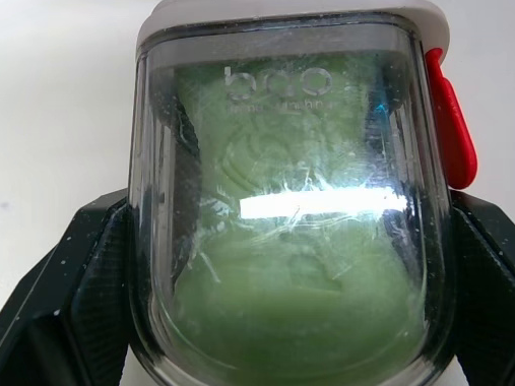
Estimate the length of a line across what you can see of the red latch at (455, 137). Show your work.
Real span ≈ 3.2 cm
Edge pixels: (437, 49), (465, 187)
Span in pixels = sqrt((465 - 437)^2 + (187 - 49)^2) = 141 px
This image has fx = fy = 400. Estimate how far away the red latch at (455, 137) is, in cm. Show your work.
Depth = focal length * real span / span in pixels = 400 * 3.2 / 141 = 9.1 cm
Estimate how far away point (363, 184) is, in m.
0.073
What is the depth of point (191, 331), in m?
0.068
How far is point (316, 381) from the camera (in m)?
0.066
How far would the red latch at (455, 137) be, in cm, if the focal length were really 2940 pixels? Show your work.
Depth = focal length * real span / span in pixels = 2940 * 3.2 / 141 = 66.7 cm
